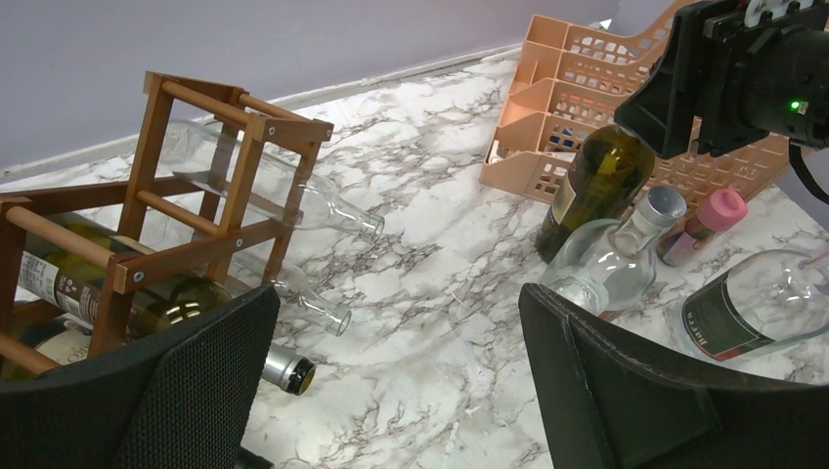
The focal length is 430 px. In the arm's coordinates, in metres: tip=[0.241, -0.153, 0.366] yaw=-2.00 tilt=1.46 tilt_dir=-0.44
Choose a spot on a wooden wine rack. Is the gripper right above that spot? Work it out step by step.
Wooden wine rack: at (269, 122)
Going straight down, the gripper lands at: (384, 443)
Gap right in the image: about -0.107 m
Gap up in the image: about 0.213 m
Image right, in the arm's axes = (cos(yaw), sin(yaw)) = (cos(-2.00), sin(-2.00)) = (-0.416, -0.909)
Image up, in the arm's axes = (-sin(yaw), cos(yaw)) = (0.909, -0.416)
Move = gap right * image right + gap up * image up = -0.107 * (-0.416, -0.909) + 0.213 * (0.909, -0.416) = (0.238, 0.009) m
Target = tip + move = (0.241, -0.153) + (0.238, 0.009) = (0.479, -0.144) m
Distance to move = sqrt(0.238^2 + 0.009^2) = 0.238 m
Lined up (within 0.02 m)? 0.238 >= 0.02, so no
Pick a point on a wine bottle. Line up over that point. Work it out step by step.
Wine bottle: at (611, 166)
Going straight down, the gripper lands at: (384, 443)
Gap right in the image: about 0.212 m
Gap up in the image: about 0.220 m
Image right, in the arm's axes = (cos(yaw), sin(yaw)) = (cos(-2.00), sin(-2.00)) = (-0.416, -0.909)
Image up, in the arm's axes = (-sin(yaw), cos(yaw)) = (0.909, -0.416)
Move = gap right * image right + gap up * image up = 0.212 * (-0.416, -0.909) + 0.220 * (0.909, -0.416) = (0.112, -0.284) m
Target = tip + move = (0.241, -0.153) + (0.112, -0.284) = (0.353, -0.437) m
Distance to move = sqrt(0.112^2 + (-0.284)^2) = 0.305 m
Lined up before moving (within 0.02 m)? 0.305 >= 0.02, so no
